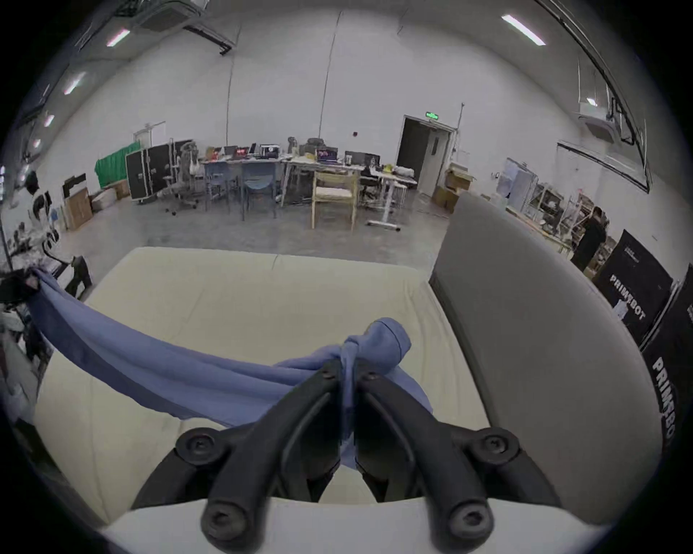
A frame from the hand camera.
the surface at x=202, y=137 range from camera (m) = 4.0
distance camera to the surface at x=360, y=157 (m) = 2.9
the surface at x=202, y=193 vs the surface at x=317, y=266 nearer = surface at x=317, y=266
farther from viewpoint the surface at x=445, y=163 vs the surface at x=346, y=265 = surface at x=445, y=163
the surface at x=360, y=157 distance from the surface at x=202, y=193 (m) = 3.4
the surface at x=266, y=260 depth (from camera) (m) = 1.0
